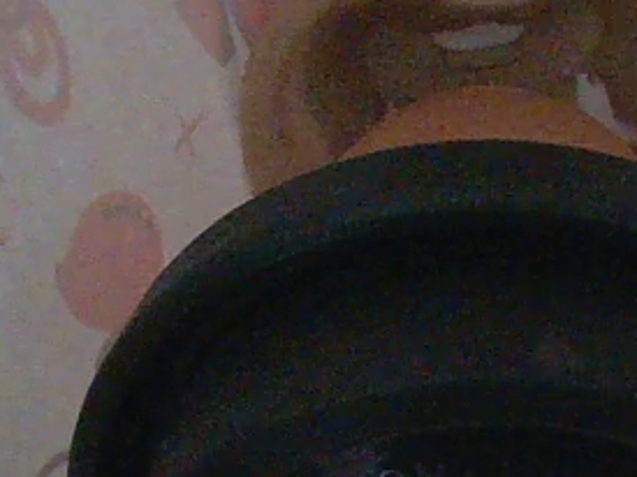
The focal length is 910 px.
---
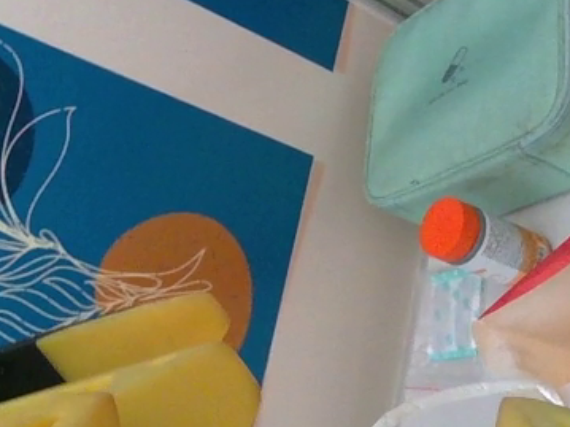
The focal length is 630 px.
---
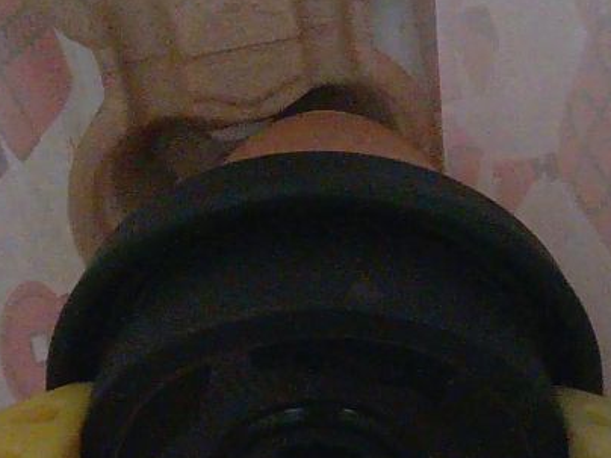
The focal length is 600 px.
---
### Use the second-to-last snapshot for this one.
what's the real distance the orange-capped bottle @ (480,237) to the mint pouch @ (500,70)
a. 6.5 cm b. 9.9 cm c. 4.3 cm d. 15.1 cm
d. 15.1 cm

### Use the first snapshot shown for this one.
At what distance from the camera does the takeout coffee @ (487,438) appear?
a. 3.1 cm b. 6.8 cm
b. 6.8 cm

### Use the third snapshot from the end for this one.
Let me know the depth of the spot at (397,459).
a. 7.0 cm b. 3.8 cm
a. 7.0 cm

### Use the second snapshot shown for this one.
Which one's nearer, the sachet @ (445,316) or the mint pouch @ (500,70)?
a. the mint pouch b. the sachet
a. the mint pouch

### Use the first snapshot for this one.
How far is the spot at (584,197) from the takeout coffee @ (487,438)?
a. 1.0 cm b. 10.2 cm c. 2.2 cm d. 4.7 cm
c. 2.2 cm

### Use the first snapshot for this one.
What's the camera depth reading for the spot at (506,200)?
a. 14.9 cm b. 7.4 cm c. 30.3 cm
b. 7.4 cm

